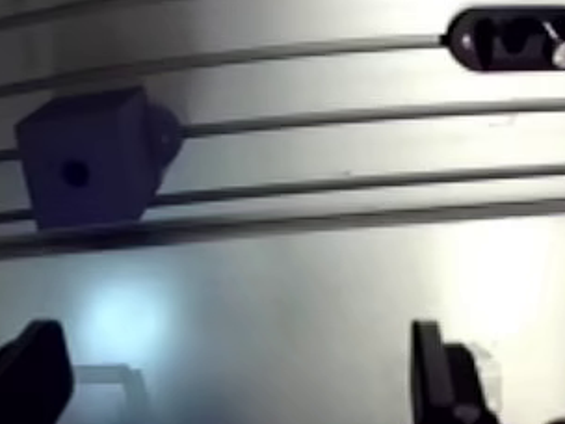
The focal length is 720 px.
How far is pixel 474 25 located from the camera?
454mm

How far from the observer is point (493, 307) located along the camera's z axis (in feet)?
1.744

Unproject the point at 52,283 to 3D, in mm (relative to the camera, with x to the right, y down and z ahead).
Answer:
(-184, 55, 548)

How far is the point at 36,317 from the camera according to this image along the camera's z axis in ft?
1.842

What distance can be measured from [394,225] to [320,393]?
159 millimetres

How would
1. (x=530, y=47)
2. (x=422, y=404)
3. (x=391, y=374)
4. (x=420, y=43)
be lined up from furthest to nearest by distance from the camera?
(x=391, y=374)
(x=420, y=43)
(x=530, y=47)
(x=422, y=404)

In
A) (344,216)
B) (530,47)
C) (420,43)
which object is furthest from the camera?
(344,216)

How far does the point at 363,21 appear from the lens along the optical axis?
469mm

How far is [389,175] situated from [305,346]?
0.151 meters

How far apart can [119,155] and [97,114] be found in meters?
0.030

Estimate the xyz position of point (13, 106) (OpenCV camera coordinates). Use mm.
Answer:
(-203, -80, 507)

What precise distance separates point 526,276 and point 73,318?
36.1 cm

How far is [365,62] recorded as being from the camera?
47.9cm

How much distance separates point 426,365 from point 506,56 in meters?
0.346

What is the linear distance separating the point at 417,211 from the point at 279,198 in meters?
0.101

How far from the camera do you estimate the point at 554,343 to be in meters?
0.538

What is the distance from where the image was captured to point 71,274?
544 mm

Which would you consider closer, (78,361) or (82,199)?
(82,199)

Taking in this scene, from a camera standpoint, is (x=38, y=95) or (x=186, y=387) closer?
(x=38, y=95)

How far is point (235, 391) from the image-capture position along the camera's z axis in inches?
22.71

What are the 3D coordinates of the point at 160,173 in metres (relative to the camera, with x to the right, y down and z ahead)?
(-0.088, -0.028, 0.510)

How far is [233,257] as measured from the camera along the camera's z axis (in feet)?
1.739

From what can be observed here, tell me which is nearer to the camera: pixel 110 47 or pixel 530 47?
pixel 530 47
